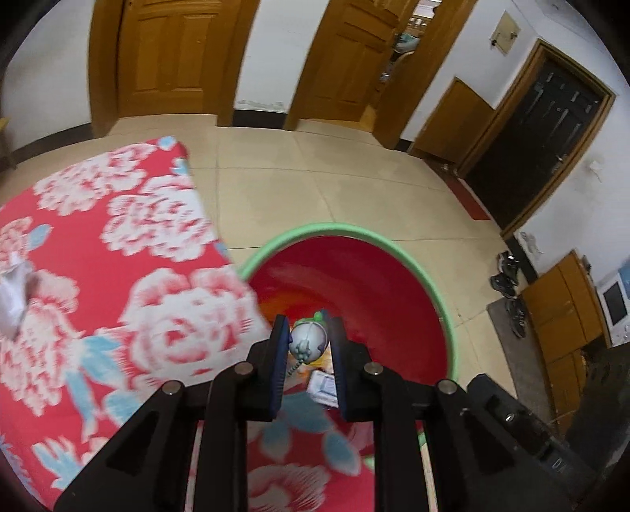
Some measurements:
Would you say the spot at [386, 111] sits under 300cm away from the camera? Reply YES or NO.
YES

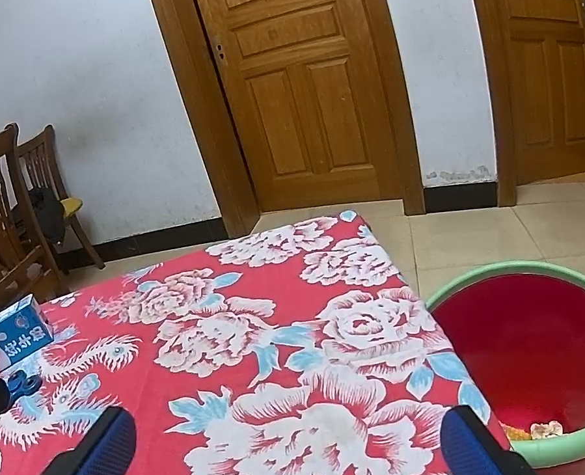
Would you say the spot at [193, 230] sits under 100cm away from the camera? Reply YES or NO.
NO

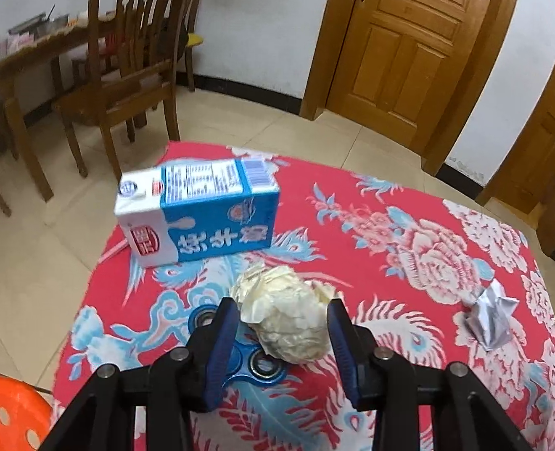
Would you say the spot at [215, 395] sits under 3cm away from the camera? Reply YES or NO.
NO

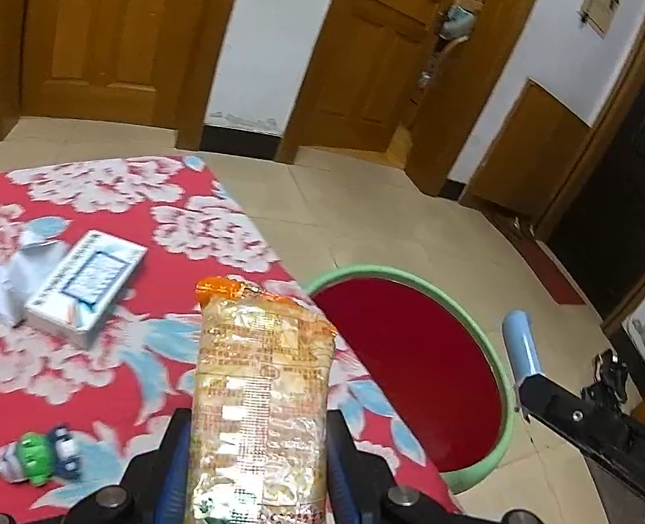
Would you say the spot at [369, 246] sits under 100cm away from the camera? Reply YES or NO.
NO

